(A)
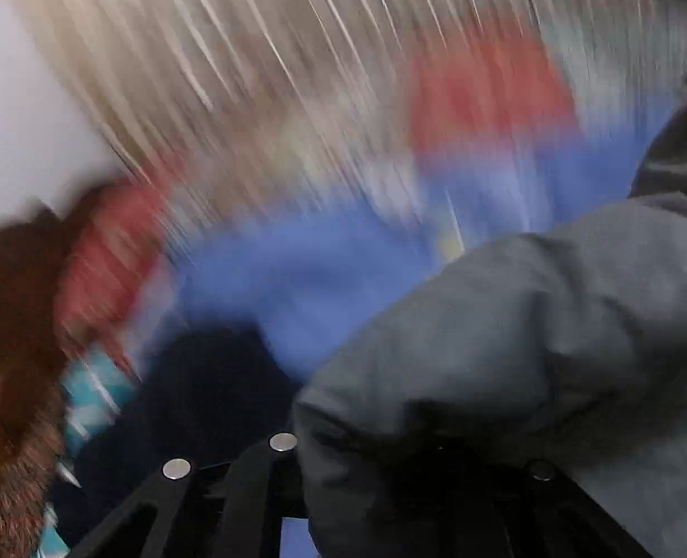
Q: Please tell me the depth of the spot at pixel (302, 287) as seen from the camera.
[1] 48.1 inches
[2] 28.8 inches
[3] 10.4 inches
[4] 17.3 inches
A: 4
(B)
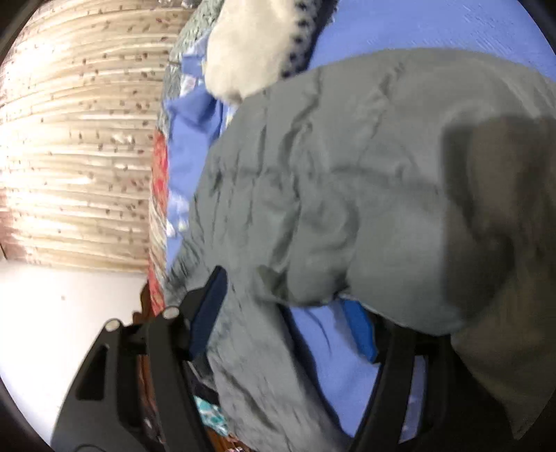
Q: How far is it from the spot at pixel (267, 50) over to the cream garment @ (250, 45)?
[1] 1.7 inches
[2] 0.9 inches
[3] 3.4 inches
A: 2
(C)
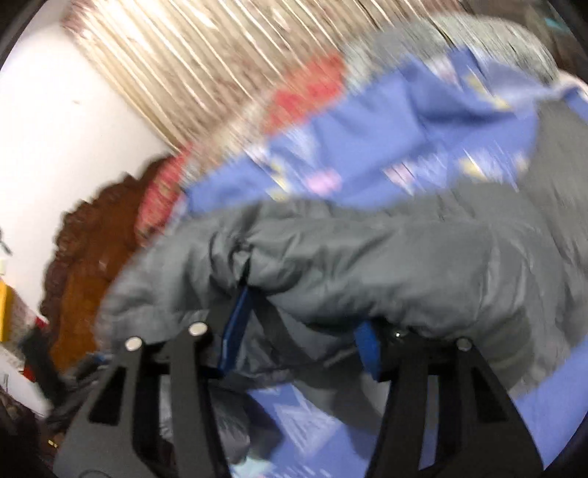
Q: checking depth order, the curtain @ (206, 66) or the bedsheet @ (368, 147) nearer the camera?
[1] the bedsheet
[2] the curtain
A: 1
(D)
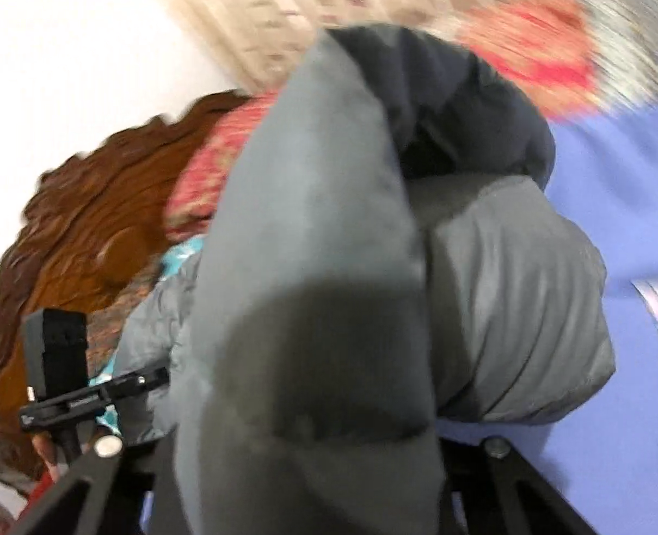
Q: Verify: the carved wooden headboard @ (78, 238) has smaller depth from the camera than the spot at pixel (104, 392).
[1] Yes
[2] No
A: 2
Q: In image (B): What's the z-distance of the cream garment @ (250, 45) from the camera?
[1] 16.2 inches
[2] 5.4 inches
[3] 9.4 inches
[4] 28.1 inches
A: 2
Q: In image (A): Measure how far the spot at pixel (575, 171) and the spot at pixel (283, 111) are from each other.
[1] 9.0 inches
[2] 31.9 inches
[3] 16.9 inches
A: 3
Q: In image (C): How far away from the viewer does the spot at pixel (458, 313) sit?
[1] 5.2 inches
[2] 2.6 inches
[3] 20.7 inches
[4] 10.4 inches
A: 2
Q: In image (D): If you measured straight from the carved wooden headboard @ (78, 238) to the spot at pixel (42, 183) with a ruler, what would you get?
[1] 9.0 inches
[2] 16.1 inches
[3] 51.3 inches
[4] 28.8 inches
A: 1
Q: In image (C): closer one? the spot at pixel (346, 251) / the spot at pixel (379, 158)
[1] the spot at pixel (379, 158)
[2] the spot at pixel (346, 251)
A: 2
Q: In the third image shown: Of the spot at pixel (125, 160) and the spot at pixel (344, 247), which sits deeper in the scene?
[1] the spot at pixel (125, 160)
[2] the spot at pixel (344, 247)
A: 1
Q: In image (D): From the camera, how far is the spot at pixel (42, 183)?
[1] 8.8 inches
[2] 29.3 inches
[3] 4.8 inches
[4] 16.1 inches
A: 2
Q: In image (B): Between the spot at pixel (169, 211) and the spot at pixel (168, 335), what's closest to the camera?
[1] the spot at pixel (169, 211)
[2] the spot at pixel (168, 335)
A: 2
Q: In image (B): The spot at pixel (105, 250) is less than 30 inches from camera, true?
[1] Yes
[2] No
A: 2
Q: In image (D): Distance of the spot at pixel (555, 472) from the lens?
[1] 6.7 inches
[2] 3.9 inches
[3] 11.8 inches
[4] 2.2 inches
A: 1
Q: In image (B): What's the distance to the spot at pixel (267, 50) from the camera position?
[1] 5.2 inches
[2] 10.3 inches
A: 1
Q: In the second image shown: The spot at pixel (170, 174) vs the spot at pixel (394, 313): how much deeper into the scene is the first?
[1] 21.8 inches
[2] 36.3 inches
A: 1
